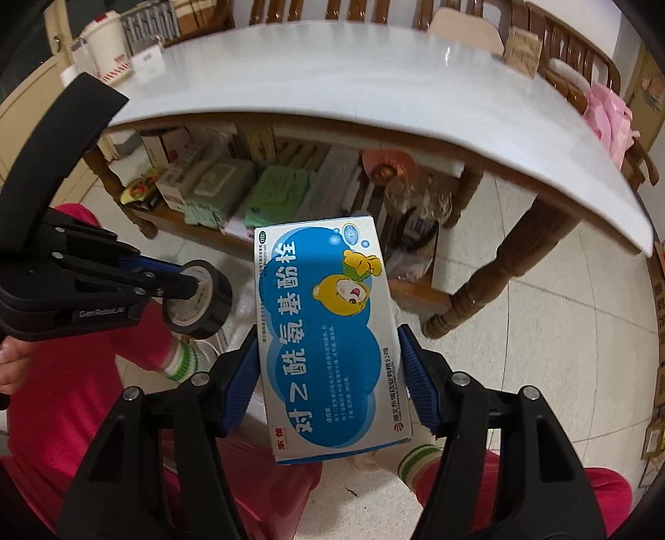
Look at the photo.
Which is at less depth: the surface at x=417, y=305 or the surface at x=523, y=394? the surface at x=523, y=394
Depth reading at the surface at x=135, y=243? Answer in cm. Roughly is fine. 72 cm
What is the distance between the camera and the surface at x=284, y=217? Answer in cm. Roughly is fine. 45 cm
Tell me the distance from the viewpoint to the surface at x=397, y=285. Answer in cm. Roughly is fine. 45 cm
